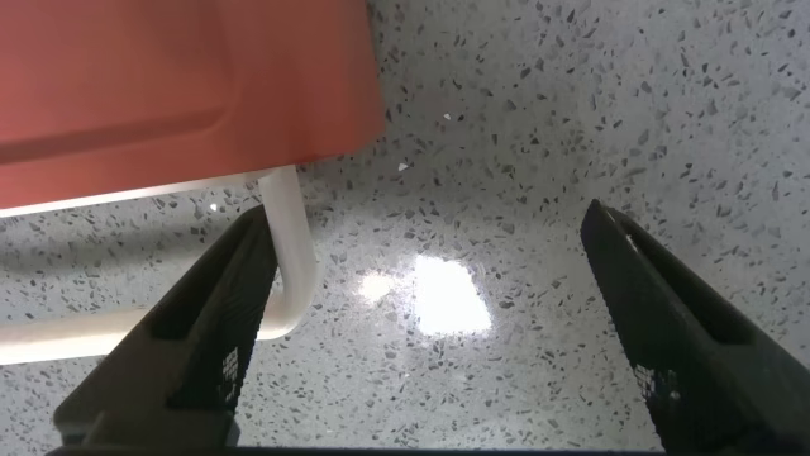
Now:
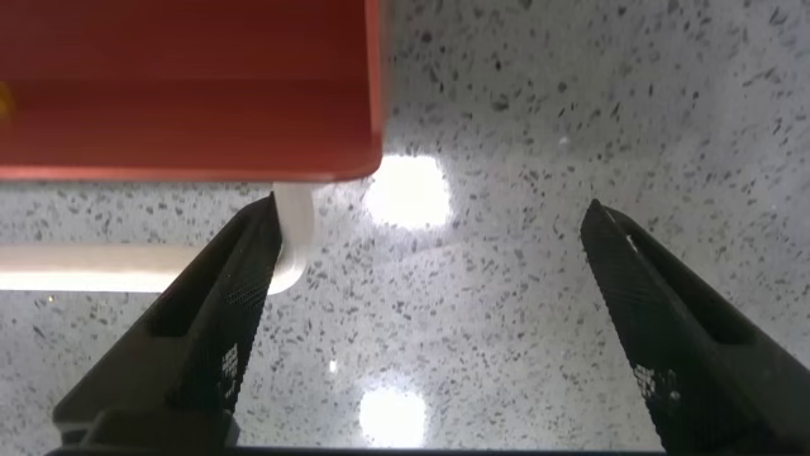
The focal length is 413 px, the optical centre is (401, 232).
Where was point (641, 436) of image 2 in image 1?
out of view
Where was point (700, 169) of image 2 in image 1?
hidden
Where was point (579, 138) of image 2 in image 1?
[581, 321]
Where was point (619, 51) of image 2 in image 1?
hidden
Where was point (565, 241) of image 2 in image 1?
[594, 407]
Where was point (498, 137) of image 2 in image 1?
[510, 329]
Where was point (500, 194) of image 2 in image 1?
[523, 373]
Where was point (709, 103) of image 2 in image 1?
hidden
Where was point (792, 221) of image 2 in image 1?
out of view
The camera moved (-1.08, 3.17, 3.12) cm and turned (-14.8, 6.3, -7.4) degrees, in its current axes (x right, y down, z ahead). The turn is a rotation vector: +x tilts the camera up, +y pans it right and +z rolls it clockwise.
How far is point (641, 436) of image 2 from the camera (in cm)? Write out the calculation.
Match in image 1: out of view, so can't triangulate
Depth ≈ 23.3 cm
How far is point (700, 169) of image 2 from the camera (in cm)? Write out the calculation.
Match in image 1: hidden, so can't triangulate
Depth ≈ 14.6 cm
